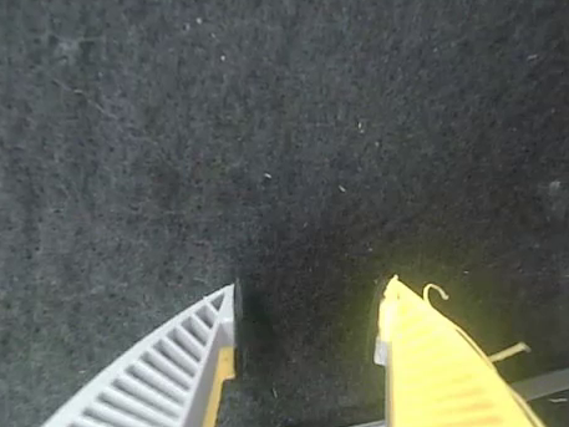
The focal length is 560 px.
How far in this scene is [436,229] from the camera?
123 mm

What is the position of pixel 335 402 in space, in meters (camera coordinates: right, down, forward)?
(0.012, 0.044, 0.130)

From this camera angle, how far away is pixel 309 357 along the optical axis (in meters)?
0.13

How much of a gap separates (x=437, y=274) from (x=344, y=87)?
4.6cm

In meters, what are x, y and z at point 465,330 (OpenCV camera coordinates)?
(0.041, 0.026, 0.127)

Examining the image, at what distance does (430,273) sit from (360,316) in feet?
0.06

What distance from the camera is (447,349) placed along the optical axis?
0.10 metres

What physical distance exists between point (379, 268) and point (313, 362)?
2.7 cm

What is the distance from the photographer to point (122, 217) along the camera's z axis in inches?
4.83

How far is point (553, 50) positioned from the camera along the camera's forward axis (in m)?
0.12

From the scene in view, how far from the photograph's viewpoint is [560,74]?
0.12 metres

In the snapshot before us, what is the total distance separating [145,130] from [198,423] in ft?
0.20

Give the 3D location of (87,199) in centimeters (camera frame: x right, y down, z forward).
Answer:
(-4.2, -0.3, 12.2)

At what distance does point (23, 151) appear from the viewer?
0.12 metres

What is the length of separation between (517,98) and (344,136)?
37 mm

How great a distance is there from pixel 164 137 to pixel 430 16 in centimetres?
6.0

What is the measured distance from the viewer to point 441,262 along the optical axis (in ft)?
0.41

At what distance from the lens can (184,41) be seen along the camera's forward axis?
0.383 feet
